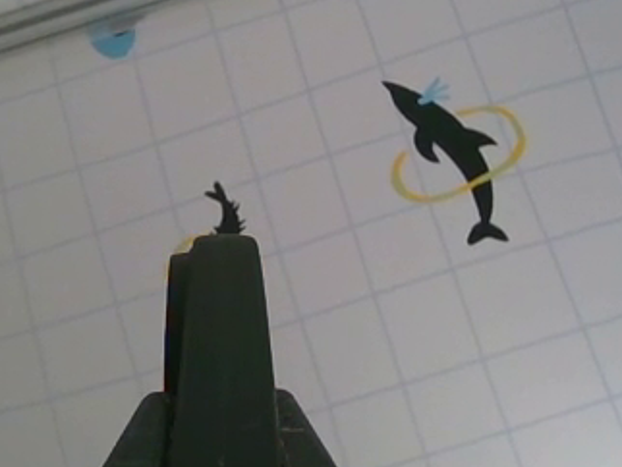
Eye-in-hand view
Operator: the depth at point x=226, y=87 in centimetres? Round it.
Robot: 76 cm
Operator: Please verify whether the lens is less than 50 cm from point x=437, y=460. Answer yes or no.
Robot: No
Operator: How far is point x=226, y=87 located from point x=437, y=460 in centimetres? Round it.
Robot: 41 cm
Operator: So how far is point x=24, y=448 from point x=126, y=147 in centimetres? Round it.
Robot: 31 cm
